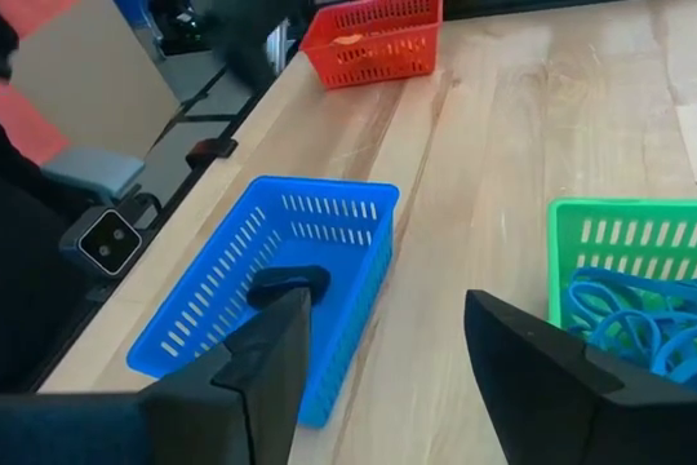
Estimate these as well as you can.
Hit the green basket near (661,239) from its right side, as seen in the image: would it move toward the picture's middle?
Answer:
Yes.
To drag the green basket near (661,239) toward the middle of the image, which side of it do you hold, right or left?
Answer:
Left.
